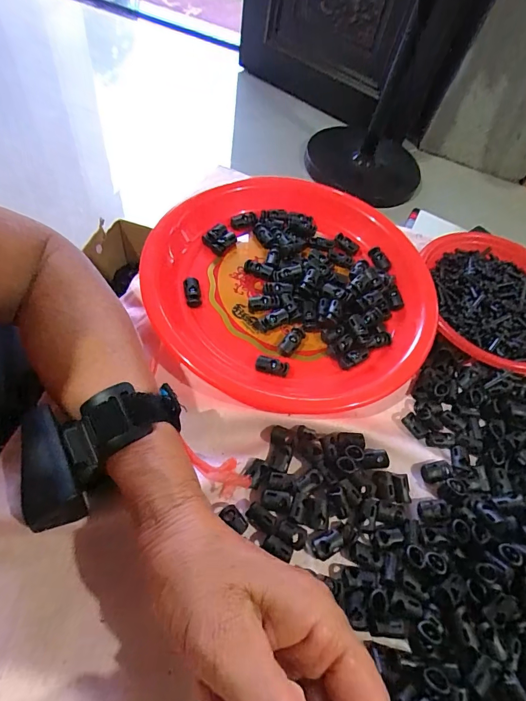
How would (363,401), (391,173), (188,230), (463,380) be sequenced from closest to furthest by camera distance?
(363,401), (463,380), (188,230), (391,173)

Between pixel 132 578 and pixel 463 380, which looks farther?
pixel 463 380

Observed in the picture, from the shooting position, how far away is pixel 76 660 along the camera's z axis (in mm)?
210

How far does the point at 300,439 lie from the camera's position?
28.8cm

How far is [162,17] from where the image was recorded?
1.48 meters

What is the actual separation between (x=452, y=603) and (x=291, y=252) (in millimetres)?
299

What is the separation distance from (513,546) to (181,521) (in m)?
0.22

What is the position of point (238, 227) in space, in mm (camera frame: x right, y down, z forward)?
(-25, -125, 389)

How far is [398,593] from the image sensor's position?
0.774ft

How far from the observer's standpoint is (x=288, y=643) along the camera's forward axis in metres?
0.16

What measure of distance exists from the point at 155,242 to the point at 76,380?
0.15 metres

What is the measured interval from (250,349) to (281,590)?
0.19 meters

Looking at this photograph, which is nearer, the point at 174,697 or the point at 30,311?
the point at 174,697

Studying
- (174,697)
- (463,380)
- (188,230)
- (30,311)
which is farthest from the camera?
(188,230)

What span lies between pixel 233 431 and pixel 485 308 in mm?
261

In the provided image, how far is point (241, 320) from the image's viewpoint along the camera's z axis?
0.34 m

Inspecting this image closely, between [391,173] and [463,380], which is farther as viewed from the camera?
[391,173]

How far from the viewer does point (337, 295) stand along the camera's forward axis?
34.0 centimetres

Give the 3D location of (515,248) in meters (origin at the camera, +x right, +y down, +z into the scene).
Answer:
(0.265, -0.108, 0.401)

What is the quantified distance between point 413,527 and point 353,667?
0.392 ft

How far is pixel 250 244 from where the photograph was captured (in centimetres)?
38.0

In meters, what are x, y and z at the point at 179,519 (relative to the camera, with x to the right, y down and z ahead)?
(-0.040, 0.082, 0.186)

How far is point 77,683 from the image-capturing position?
206 millimetres
